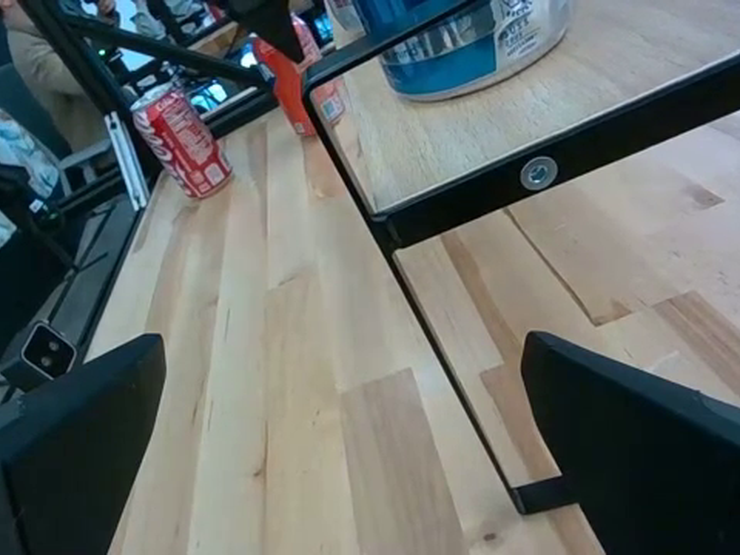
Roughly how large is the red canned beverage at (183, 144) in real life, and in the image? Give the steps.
Physical span ≈ 13.3 cm
Opposite edges: (146, 91), (216, 191)
Span in the image = √((216 - 146)² + (191 - 91)²) = 122 px
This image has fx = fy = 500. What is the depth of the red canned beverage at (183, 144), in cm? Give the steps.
Depth = focal length × physical span / span in the image = 500 × 13.3 / 122 = 54.5 cm
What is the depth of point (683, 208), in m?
0.263
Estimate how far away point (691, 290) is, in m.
0.229
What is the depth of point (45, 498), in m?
0.066
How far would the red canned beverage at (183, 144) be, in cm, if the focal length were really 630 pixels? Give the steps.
Depth = focal length × physical span / span in the image = 630 × 13.3 / 122 = 68.7 cm
